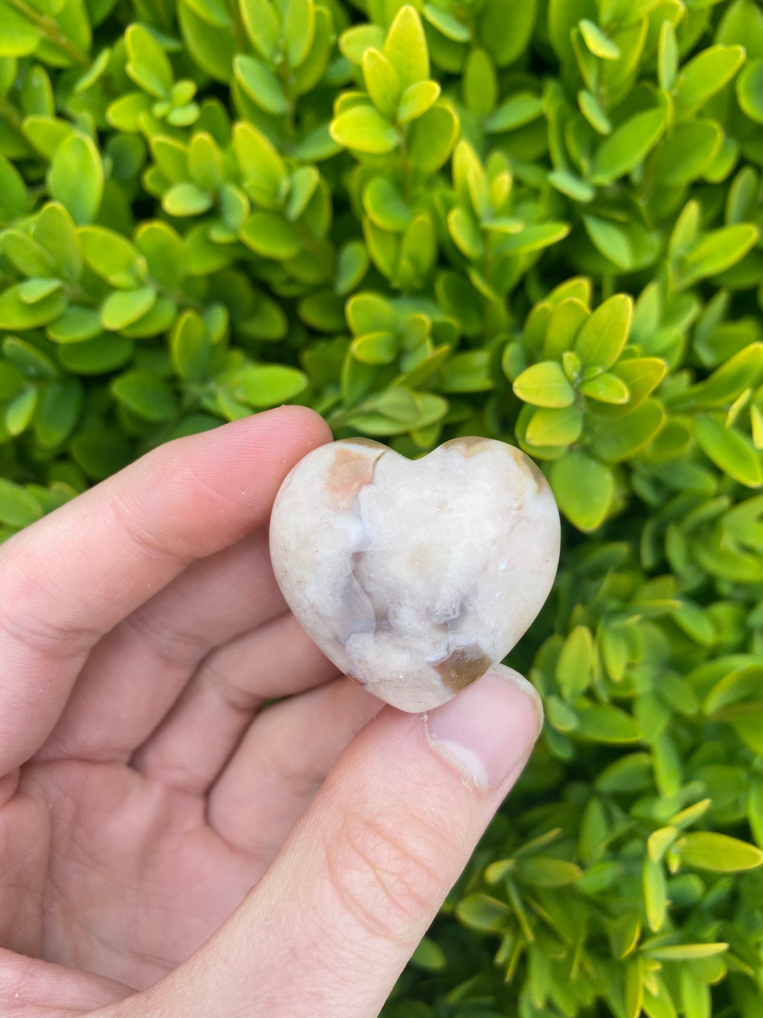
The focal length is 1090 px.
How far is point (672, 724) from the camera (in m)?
0.210
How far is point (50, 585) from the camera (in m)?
0.201
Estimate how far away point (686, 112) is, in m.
0.195
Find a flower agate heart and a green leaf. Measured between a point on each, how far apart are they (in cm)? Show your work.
Flower agate heart: pixel (415, 560), depth ~ 17.7 cm
Green leaf: pixel (77, 177), depth ~ 19.7 cm
Difference in the image plane ~ 9.1 cm
Depth difference = 19.7 - 17.7 = 2.0 cm
Total distance = sqrt(difference in the image plane**2 + depth difference**2) = sqrt(9.1**2 + 2.0**2) = 9.3 cm
